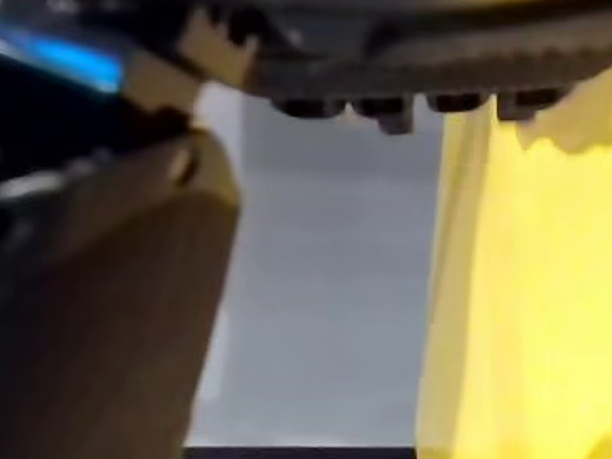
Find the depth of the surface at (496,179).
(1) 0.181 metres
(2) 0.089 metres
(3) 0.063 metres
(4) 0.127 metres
1
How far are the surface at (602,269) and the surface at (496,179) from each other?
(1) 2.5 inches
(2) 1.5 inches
1
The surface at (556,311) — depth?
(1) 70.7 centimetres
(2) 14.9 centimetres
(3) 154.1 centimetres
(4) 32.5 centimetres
2
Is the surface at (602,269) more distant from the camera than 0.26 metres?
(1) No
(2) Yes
1
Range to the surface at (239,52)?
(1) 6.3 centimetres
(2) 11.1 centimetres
1
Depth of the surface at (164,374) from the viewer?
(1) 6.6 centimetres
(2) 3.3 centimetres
1
